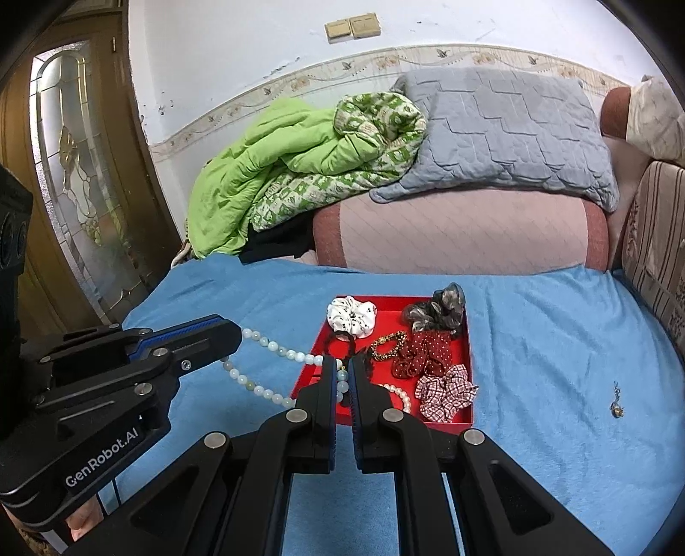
camera to the white scrunchie seen at (x=352, y=315) distance pls
Report lengths in m. Reply in plain English.
=> It's 0.439 meters away.
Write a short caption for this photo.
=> Robot gripper holding a beaded strand near hair accessories
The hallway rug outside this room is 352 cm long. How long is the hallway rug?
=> 352 cm
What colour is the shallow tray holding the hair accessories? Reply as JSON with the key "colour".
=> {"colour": "red"}
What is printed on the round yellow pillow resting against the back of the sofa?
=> The pillow on the sofa back is grey and rectangular, not round and yellow, and it has a quilted pattern with no visible print.
depth check: pixel (x=526, y=192) vs the tray seen at (x=467, y=342), which is farther
Reply in plain English.
=> Pixel (x=526, y=192) is more distant.
